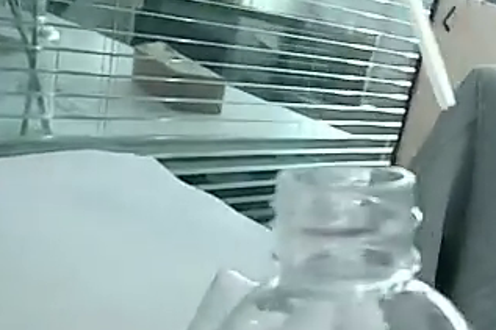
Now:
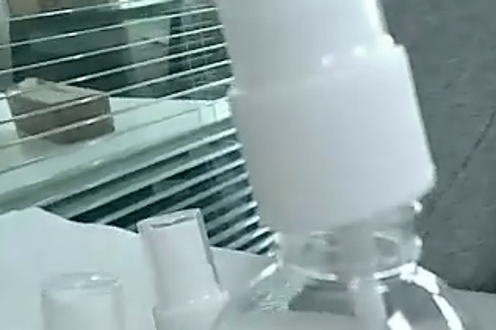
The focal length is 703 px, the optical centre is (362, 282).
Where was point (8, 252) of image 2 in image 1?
[129, 187]
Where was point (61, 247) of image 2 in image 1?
[173, 199]
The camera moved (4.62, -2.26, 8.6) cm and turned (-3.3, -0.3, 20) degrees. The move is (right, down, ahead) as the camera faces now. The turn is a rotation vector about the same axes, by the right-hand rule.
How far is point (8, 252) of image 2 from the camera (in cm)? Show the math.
In image 1: (129, 187)
Lens distortion: small
With the camera's turn undone = (129, 187) rotated by (3.3, 0.3, -20) degrees = (106, 232)
Parallax in x = 106 - 8 = 98 px
Pixels from centre = 106 - 362 = -256 px
Depth = (focal length × move right - pixels from centre × move ahead) / parallax = (703 × 4.62 - (-256) × 8.6) / 98 = (3247.86 - (-2201.6)) / 98 = 5449.46 / 98 = 55.6 cm
